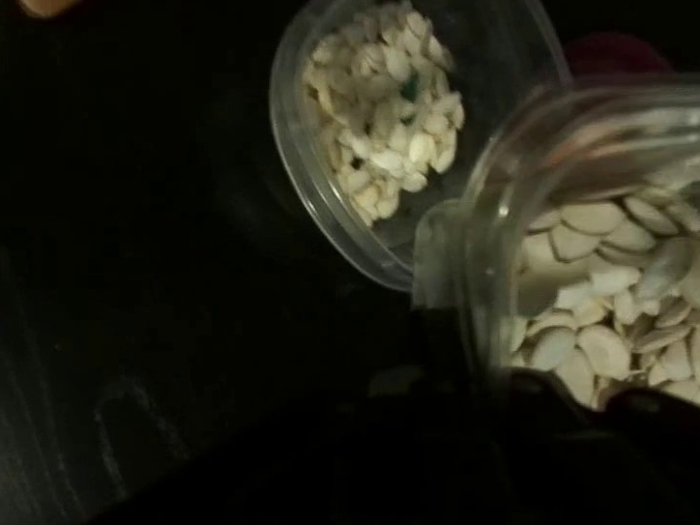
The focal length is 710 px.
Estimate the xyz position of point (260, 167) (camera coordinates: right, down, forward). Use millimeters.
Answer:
(-51, -53, 398)

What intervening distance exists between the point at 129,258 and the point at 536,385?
28.0 cm

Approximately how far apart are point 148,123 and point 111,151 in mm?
24

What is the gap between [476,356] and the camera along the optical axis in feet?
0.47

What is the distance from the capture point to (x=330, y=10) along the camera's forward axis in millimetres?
333

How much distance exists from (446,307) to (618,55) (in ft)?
1.35

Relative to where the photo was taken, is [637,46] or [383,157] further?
[637,46]

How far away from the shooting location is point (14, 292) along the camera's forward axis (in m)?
0.34

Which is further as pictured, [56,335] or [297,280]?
[297,280]

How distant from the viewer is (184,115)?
375 millimetres

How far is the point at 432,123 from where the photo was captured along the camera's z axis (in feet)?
1.39

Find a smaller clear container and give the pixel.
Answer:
(305, 151)

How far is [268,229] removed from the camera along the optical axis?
1.322ft

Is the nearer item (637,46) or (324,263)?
(324,263)

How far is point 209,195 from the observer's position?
38.5cm

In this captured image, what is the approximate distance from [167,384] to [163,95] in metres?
0.15

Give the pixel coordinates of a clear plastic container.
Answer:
(498, 224)

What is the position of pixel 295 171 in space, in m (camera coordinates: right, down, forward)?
(-0.028, -0.045, 0.353)

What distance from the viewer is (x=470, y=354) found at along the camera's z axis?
14.3 centimetres
